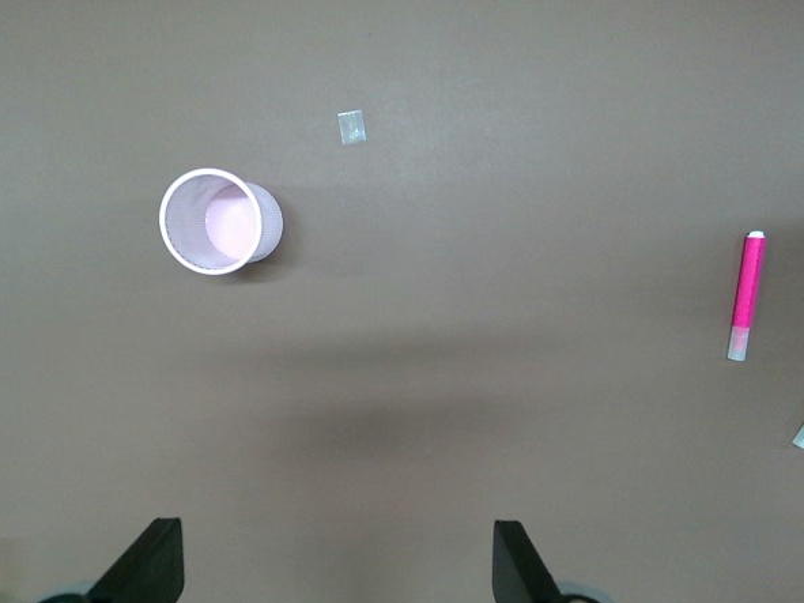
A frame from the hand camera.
If you pan a magnifier downward starting at the photo's top edge, which of the small scrap at [351, 127] or the pink cup at [215, 222] does it pass over first?
a. the small scrap b. the pink cup
a
In standard image coordinates, is the x value of the pink cup at [215, 222] greater than half the image width?
a. no b. yes
a
If this photo were mirrored top-to-bottom, would the small scrap at [351, 127] appear on the left or right of the pink cup at [215, 222]?
a. left b. right
b
